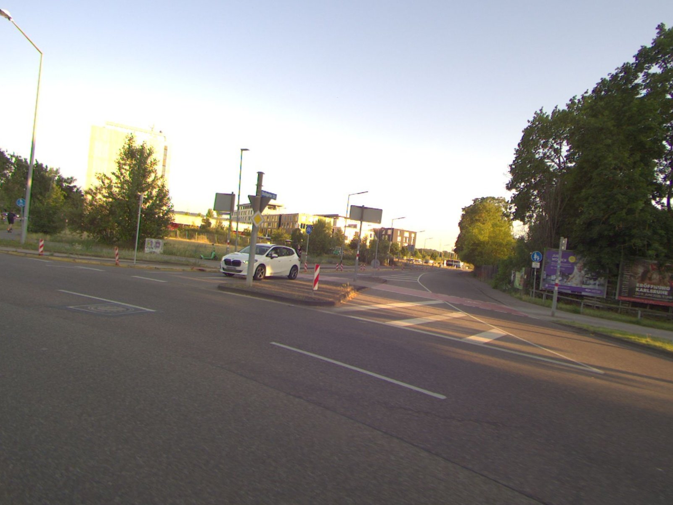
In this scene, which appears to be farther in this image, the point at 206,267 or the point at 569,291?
the point at 569,291

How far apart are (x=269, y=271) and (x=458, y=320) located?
894 cm

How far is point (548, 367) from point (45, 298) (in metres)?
9.60

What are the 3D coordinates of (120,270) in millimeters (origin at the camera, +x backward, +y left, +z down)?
(-16047, 8029, 667)

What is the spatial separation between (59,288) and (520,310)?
18078 millimetres

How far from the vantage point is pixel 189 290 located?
12.3 meters

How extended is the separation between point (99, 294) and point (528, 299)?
21.9 meters

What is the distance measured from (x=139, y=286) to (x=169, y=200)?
19797 mm

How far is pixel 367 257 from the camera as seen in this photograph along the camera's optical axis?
64.5 m

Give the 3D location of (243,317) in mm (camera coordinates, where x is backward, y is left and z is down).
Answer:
(-8653, 1896, 1301)

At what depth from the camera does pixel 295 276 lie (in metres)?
20.6

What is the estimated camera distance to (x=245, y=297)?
12.2 metres

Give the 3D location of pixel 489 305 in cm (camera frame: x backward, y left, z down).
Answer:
(-1990, -753, 252)

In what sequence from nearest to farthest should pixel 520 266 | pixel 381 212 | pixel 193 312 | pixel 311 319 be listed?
pixel 193 312, pixel 311 319, pixel 381 212, pixel 520 266

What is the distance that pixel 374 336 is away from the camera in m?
8.24

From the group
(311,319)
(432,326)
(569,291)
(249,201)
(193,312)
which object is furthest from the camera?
(569,291)

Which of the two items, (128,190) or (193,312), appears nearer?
(193,312)

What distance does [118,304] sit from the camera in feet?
28.2

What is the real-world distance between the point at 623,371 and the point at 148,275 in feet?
47.6

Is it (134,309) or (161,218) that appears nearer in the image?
(134,309)

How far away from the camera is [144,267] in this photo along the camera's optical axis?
18022 mm

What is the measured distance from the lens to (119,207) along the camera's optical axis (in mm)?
28932

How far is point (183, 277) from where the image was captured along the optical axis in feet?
52.1
